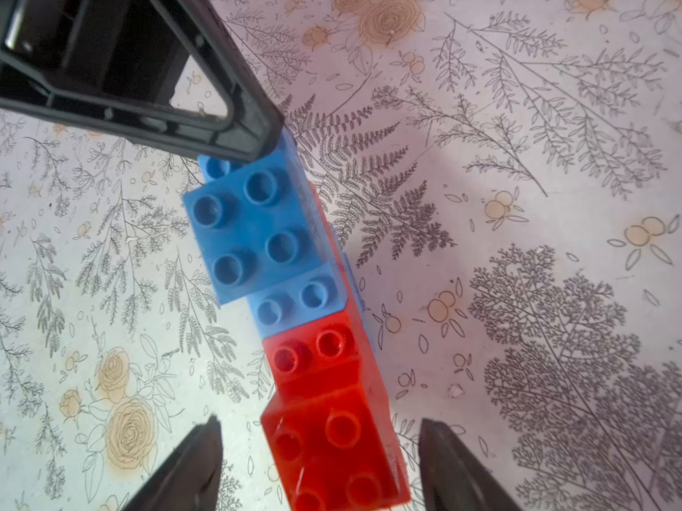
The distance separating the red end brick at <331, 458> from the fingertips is 0.6 centimetres.
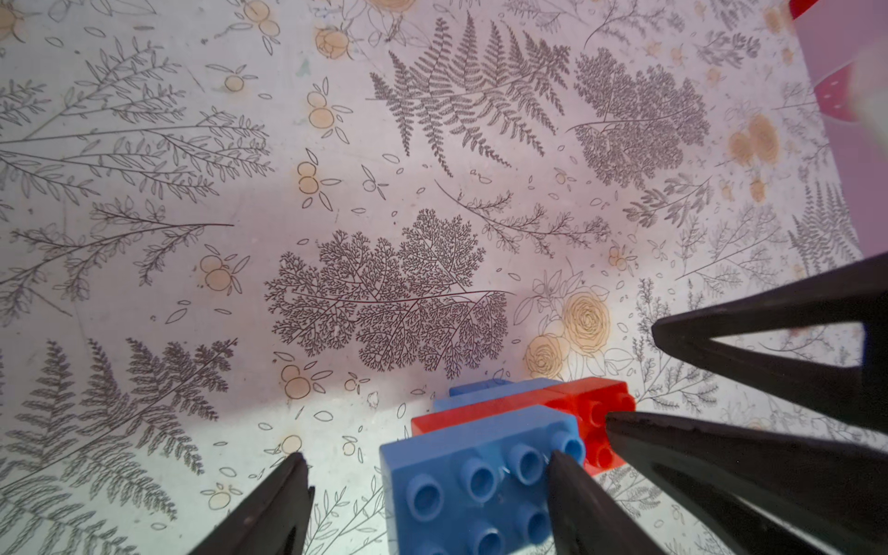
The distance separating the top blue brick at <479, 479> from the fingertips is 1.8 centimetres.
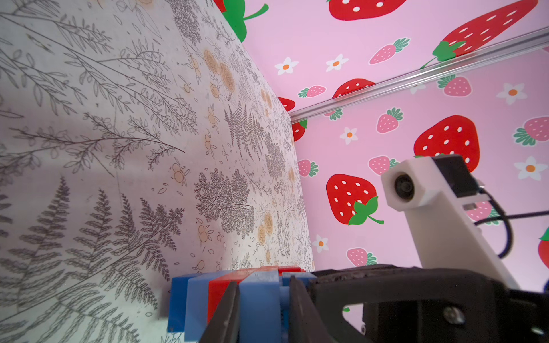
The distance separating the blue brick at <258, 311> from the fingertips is 1.8 centimetres.
